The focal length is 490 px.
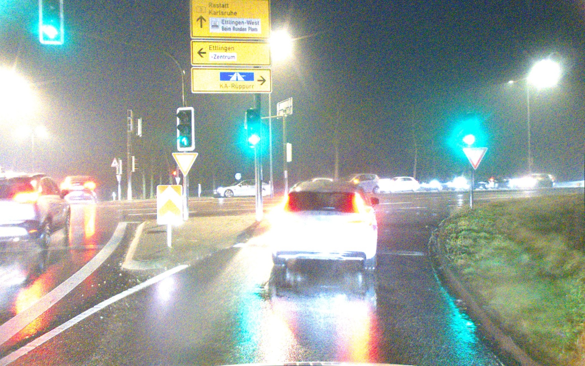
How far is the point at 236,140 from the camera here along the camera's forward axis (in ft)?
203

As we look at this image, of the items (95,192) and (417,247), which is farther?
(95,192)

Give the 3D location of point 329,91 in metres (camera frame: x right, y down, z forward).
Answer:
(3.45, -8.99, 52.82)

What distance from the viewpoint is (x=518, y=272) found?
23.2 feet

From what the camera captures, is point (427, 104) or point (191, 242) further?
point (427, 104)

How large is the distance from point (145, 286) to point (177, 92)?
9.32 m

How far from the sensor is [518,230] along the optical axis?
1263cm

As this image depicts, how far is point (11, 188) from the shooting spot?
9465mm

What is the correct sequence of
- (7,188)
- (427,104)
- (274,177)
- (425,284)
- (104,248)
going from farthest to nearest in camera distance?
(427,104) > (274,177) > (104,248) > (7,188) > (425,284)

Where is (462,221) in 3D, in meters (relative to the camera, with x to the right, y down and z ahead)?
(4.49, 1.08, 13.39)

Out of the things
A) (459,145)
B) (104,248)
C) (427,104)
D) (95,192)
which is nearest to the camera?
(104,248)

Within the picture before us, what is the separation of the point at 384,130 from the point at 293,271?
195ft

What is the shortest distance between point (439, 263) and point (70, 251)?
24.8 feet

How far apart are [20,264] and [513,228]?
11.5 metres

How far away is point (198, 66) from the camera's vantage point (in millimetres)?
15186

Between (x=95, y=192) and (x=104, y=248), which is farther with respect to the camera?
(x=95, y=192)

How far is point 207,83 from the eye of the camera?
15.2 metres

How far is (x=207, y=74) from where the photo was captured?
50.0 ft

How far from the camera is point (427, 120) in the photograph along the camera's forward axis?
68.5 meters

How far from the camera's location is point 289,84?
51.8 feet

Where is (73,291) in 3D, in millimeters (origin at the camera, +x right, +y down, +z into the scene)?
(-3023, 1434, 6648)

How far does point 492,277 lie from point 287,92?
9.90 metres

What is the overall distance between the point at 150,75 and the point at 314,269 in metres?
5.00
